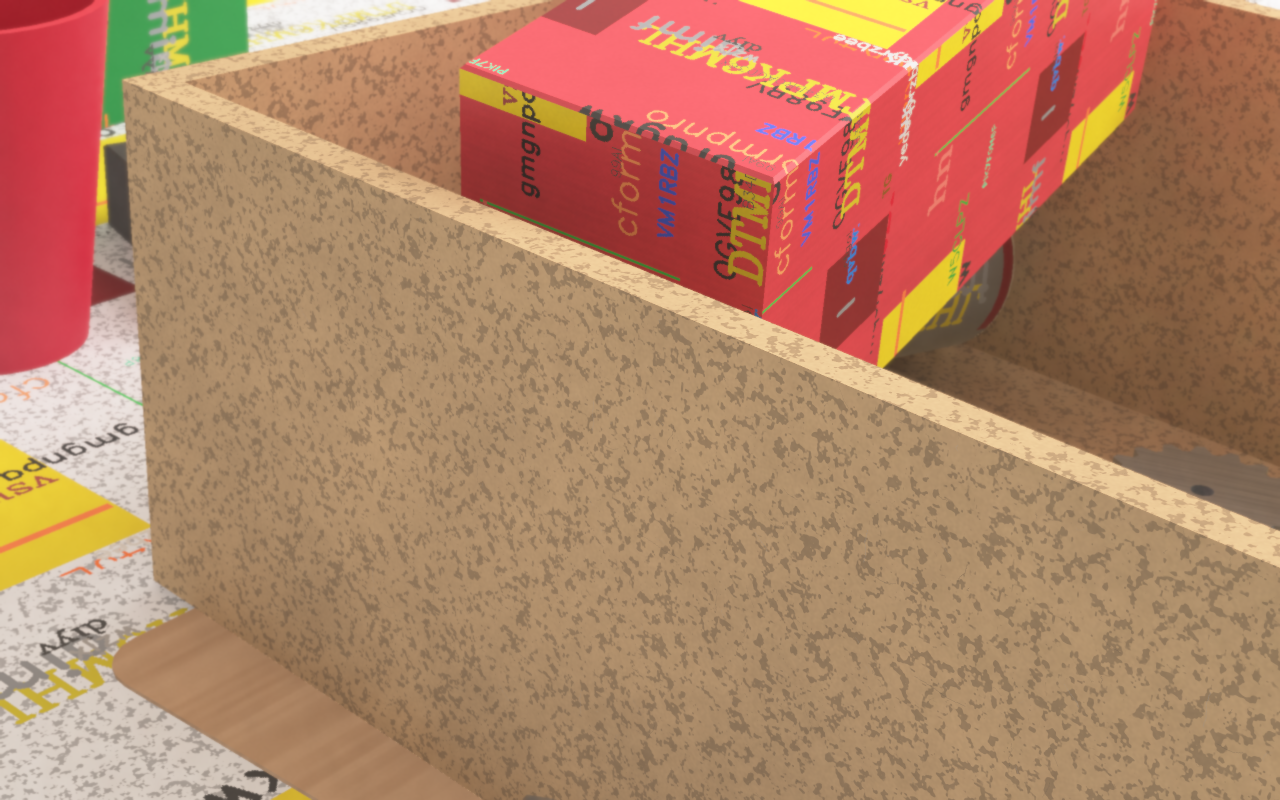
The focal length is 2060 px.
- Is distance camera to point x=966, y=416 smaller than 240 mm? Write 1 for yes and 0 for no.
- 0
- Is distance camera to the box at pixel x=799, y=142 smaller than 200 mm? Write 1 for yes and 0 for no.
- 0
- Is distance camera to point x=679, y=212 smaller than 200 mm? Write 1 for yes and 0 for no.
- 0
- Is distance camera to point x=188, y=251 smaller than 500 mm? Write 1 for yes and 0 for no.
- 1
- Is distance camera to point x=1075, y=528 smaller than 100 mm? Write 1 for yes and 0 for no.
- 0
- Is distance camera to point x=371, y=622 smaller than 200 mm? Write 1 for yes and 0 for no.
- 0
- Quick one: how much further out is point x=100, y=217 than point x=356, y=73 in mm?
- 222 mm
